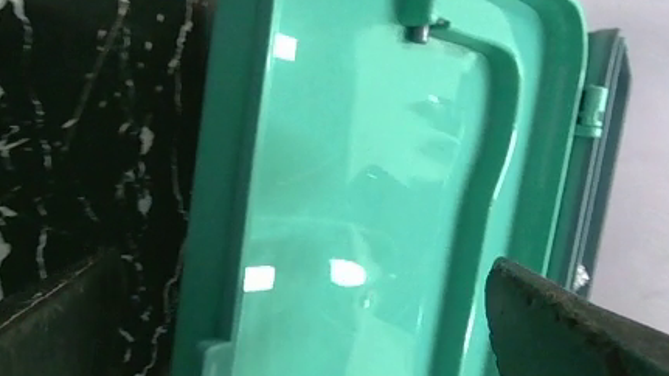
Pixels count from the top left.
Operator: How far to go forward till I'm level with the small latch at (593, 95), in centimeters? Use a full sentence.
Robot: The fingertips would come level with the small latch at (593, 95) after a forward move of 8.9 centimeters.
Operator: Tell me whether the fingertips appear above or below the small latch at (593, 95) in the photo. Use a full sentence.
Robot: The fingertips appear below the small latch at (593, 95) in the photo.
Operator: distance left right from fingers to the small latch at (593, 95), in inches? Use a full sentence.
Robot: To be in line with the small latch at (593, 95), the fingertips should slide 4.2 inches to the right.
